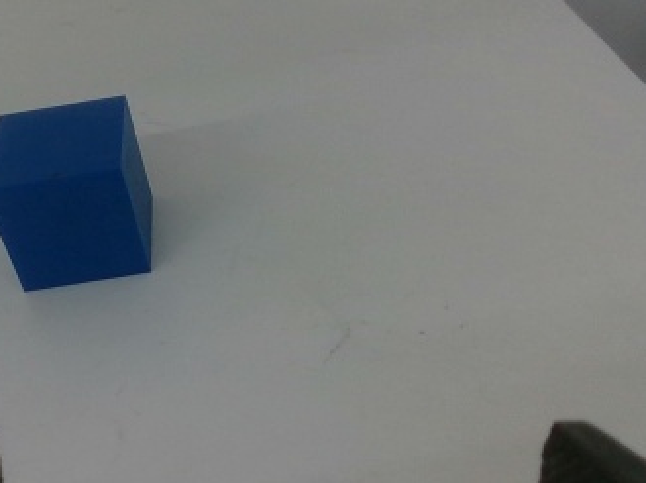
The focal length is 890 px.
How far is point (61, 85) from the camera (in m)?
0.476
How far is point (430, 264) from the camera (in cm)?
32.3
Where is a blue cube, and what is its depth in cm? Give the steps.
Location: (67, 195)
Edge pixels: (53, 108), (80, 281)
Size in pixels = √((80 - 53)² + (281 - 108)²) = 175 px
Physical size ≈ 6.7 cm
Depth = focal length · physical size / size in pixels = 890 · 6.7 / 175 = 34.1 cm
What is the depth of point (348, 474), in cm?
26.0
